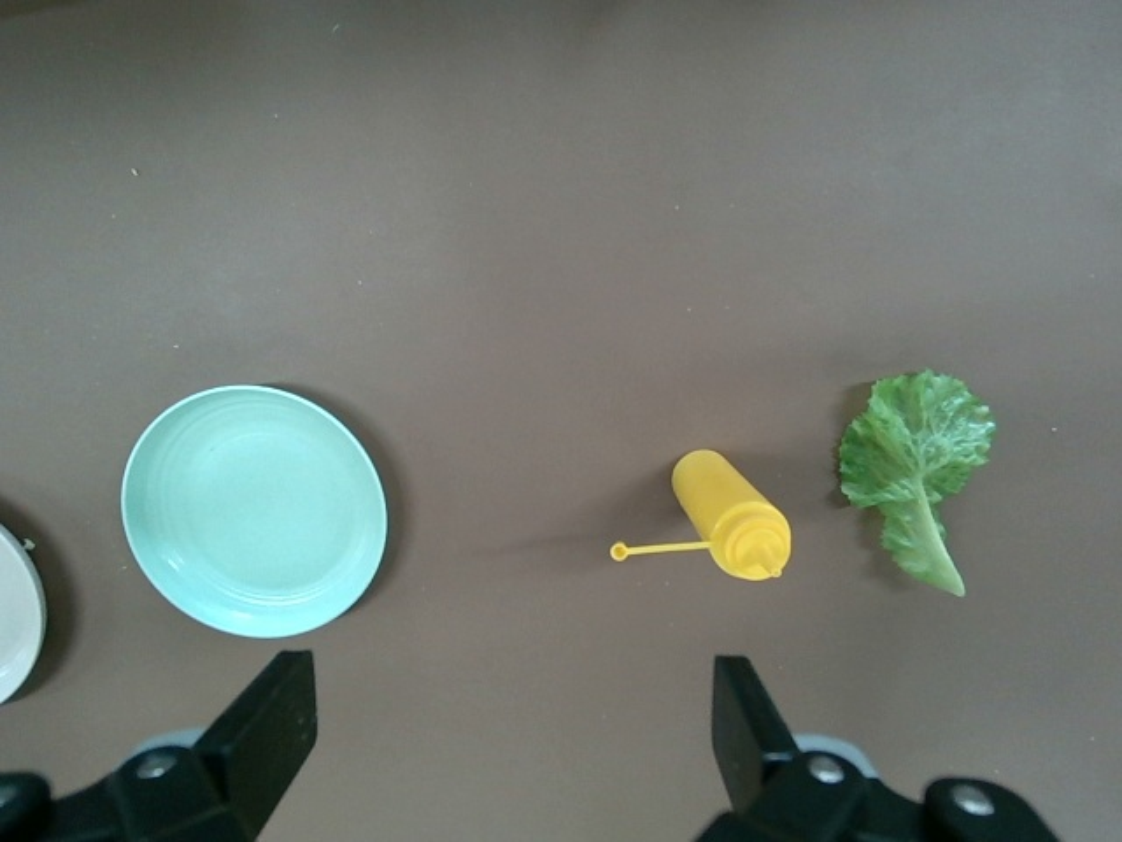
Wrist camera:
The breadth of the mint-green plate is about 7.8 inches.
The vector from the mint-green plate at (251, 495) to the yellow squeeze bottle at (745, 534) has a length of 14.7 inches.
